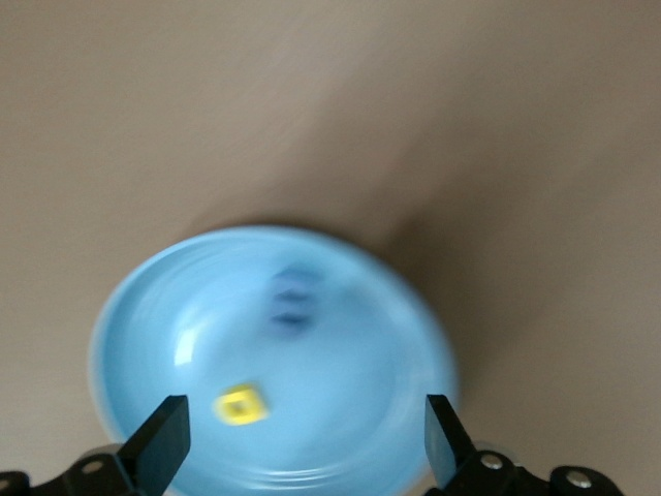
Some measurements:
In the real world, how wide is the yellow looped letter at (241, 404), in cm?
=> Maybe 3.2 cm.
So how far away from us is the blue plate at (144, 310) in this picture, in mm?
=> It's 225 mm away.
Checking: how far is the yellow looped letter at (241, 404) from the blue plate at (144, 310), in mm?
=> Close to 82 mm.
